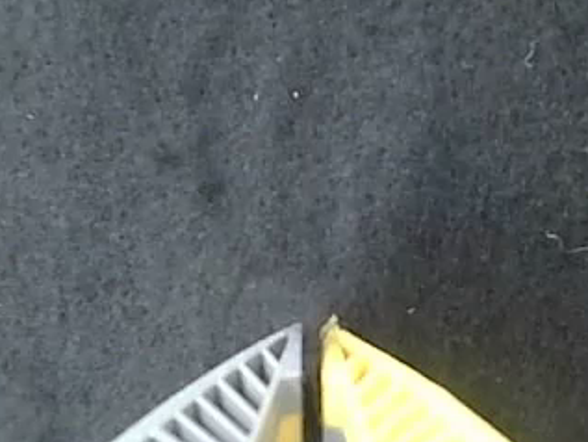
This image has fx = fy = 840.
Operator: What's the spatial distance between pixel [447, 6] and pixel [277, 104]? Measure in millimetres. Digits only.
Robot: 34
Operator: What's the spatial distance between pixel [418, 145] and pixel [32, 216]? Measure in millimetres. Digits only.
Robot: 74
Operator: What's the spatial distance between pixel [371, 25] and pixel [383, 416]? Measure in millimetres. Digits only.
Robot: 71
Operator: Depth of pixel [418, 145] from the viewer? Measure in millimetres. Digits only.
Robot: 142
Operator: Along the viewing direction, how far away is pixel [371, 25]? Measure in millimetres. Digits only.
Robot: 147
